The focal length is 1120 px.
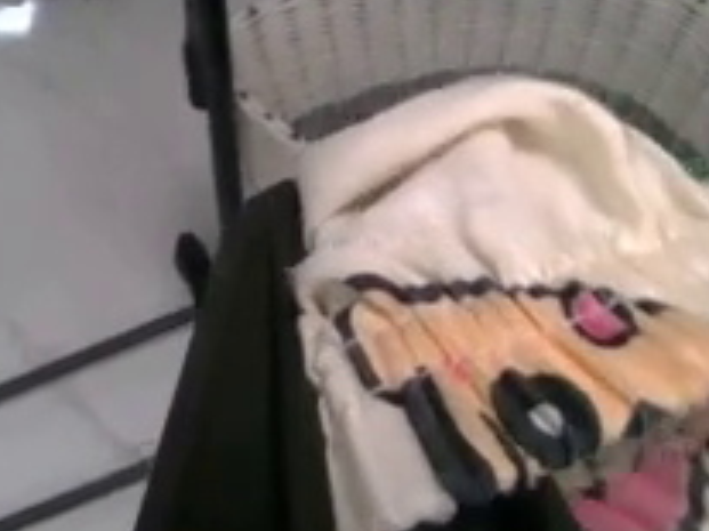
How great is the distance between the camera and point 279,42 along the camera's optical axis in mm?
1027

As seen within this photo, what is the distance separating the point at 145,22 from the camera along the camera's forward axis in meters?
1.63

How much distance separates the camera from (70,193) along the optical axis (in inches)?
55.89

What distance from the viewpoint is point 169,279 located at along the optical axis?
134.9cm

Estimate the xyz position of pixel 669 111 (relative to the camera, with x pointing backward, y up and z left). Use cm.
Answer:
(-109.0, 14.6, -29.5)

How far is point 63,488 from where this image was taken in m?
1.17

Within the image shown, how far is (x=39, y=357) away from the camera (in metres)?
1.27

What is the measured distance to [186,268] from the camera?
4.319 ft

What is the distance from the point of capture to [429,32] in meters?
1.08

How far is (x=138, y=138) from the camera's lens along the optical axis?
148.7 cm
